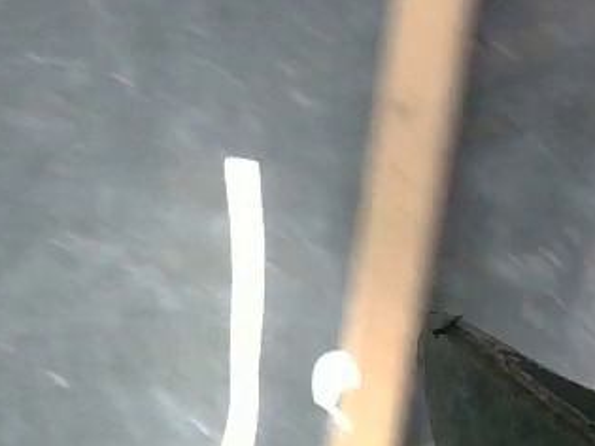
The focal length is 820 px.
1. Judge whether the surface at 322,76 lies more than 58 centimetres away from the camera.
No
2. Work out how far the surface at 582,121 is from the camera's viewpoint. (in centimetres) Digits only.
23.3
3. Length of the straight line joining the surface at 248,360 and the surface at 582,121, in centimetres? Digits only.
12.1
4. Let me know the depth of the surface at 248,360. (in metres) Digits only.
0.263
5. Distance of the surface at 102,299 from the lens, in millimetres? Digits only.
273
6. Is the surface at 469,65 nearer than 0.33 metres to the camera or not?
Yes
